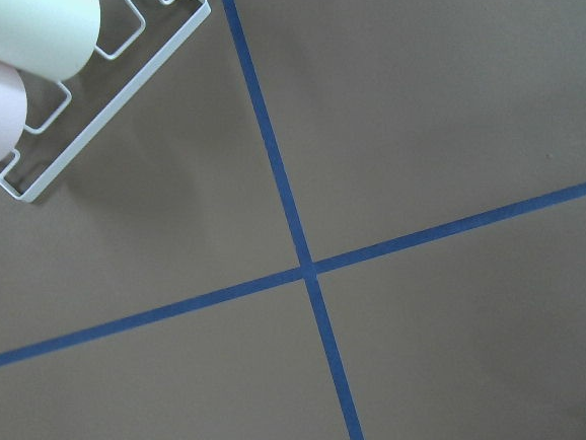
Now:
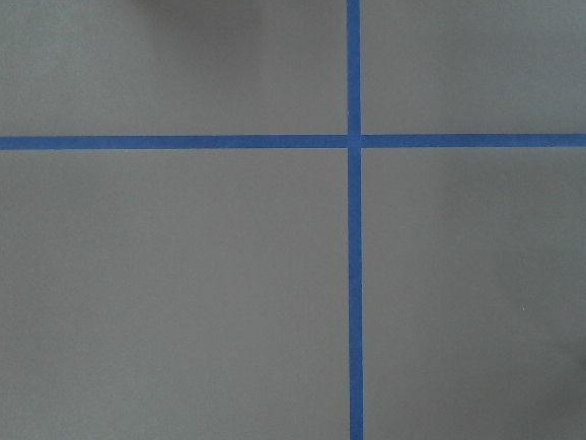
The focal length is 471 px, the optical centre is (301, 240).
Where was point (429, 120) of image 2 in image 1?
[371, 230]
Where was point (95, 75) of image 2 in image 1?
[59, 277]
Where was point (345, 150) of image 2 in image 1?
[302, 281]
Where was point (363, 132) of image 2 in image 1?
[314, 260]
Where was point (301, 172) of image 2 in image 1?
[267, 313]
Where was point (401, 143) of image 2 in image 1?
[352, 259]
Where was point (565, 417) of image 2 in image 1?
out of view
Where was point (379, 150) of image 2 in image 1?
[334, 272]
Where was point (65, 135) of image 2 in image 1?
[44, 340]
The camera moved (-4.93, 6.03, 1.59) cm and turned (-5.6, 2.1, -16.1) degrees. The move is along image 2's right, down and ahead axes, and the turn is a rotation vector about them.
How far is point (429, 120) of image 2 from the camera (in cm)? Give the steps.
Match in image 1: (371, 230)
Lens distortion: small
Corrected for the turn = (371, 230) rotated by (5.6, -2.1, 16.1) degrees = (360, 202)
Disparity in y = 202 − 120 = 82 px
Pixels from centre = 202 − 240 = -38 px
Depth = (focal length × move down − pixels from centre × move ahead) / disparity = (471 × 6.03 − (-38) × 1.59) / 82 = (2840.13 − (-60.42)) / 82 = 2900.55 / 82 = 35.4 cm
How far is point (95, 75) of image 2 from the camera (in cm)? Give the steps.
Match in image 1: (59, 277)
Lens distortion: small
Corrected for the turn = (59, 277) rotated by (5.6, -2.1, 16.1) degrees = (42, 159)
Disparity in y = 159 − 75 = 84 px
Pixels from centre = 159 − 240 = -81 px
Depth = (focal length × move down − pixels from centre × move ahead) / disparity = (471 × 6.03 − (-81) × 1.59) / 84 = (2840.13 − (-128.79)) / 84 = 2968.92 / 84 = 35.3 cm
